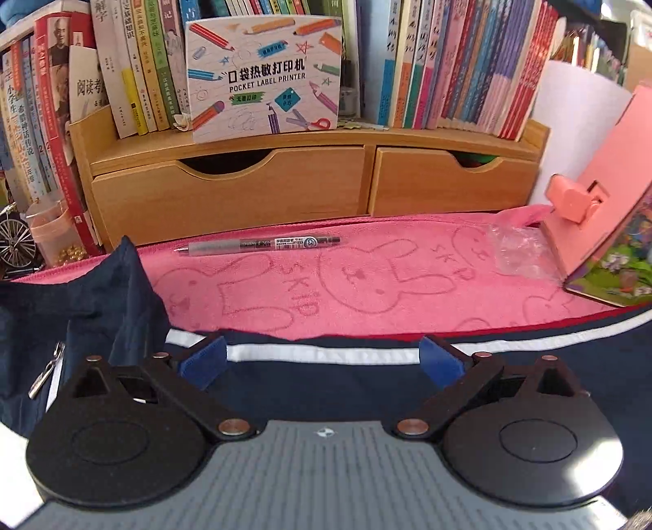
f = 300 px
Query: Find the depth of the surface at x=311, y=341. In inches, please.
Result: 6.7 inches.
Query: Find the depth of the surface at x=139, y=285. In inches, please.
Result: 5.8 inches.
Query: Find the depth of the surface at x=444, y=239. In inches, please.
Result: 10.7 inches.
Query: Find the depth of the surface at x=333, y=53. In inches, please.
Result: 7.9 inches.
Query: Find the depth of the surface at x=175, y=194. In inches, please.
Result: 8.9 inches.
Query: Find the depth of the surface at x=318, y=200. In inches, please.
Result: 10.7 inches.
